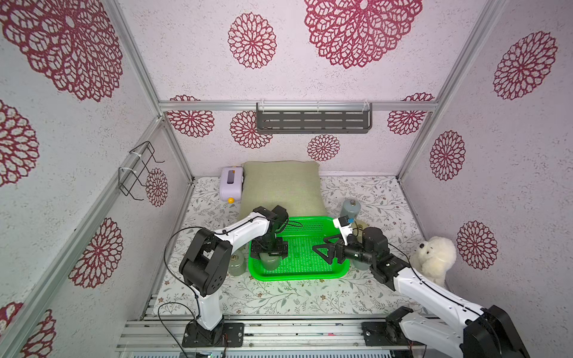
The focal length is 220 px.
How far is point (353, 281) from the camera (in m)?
0.879
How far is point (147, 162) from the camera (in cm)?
84.5
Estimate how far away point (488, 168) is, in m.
0.748
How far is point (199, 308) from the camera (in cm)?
57.4
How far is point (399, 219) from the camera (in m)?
1.065
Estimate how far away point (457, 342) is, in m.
0.486
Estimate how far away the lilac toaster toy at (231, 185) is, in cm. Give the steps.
Edge pixels: (219, 185), (243, 185)
True size ~ 11.6 cm
Size in the image = 243 - 219 = 24 px
Depth = focal length * true size / size in the image = 220 * 11.6 / 24 = 106.3 cm
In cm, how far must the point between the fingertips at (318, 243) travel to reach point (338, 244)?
10.5
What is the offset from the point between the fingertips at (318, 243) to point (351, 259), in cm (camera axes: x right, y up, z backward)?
9.4, -3.4, 7.8
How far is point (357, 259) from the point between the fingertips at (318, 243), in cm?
14.5
